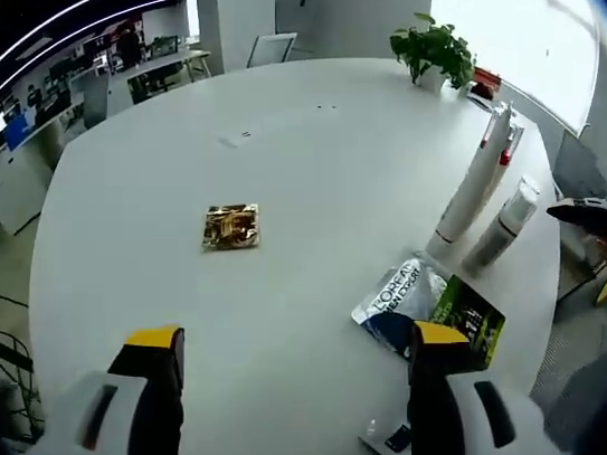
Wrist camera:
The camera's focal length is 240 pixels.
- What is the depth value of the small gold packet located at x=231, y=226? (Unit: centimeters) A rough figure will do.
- It's roughly 27 cm from the lens.
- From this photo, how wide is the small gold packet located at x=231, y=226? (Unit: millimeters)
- About 65 mm.
